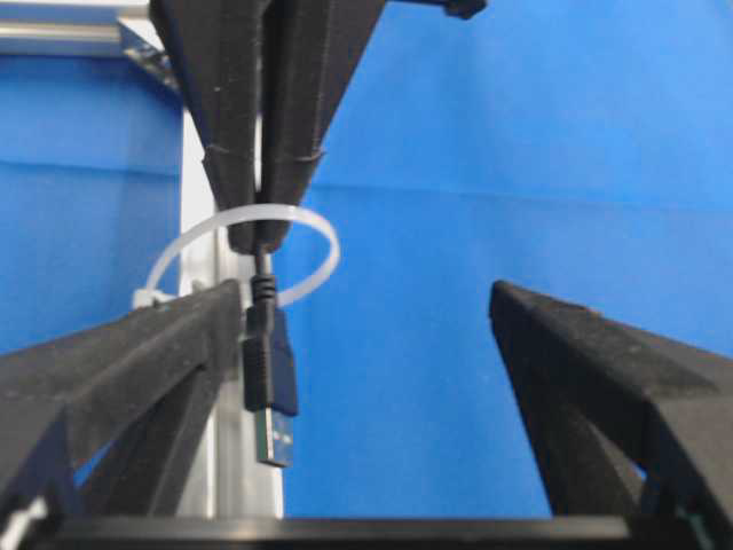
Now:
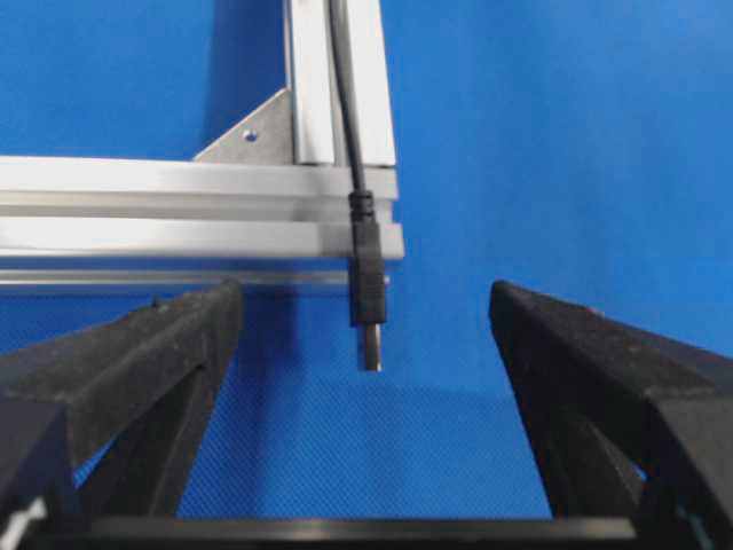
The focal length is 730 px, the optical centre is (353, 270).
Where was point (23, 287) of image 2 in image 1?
out of view
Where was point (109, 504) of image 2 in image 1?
on the gripper
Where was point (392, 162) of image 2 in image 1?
out of view
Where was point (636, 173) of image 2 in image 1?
out of view
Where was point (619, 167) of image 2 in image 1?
out of view
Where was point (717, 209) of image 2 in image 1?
out of view
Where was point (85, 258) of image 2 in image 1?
out of view
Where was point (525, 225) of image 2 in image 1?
out of view
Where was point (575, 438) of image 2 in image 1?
on the gripper
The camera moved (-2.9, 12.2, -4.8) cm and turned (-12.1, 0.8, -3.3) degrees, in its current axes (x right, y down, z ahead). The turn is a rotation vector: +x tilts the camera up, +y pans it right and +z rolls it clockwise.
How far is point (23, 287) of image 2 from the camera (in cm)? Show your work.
Same point in image 1: out of view, so can't triangulate
Depth ~ 20.0 cm
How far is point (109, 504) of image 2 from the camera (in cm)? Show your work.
Same point in image 1: it moves with the camera, so can't triangulate
Depth ~ 11.3 cm
